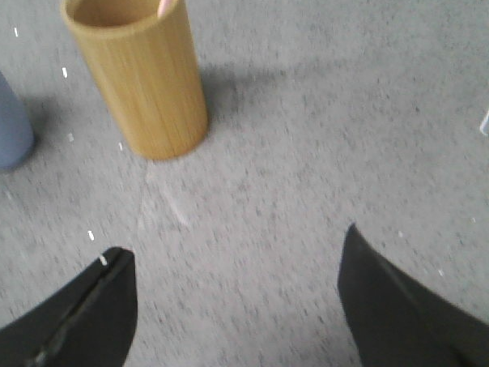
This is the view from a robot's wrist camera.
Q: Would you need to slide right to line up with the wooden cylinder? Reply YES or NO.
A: NO.
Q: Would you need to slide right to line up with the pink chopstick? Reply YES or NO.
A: NO.
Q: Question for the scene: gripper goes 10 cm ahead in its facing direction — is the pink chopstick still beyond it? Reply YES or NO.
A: YES.
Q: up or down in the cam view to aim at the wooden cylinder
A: up
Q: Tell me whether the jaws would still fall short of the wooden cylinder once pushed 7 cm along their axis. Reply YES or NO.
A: YES.
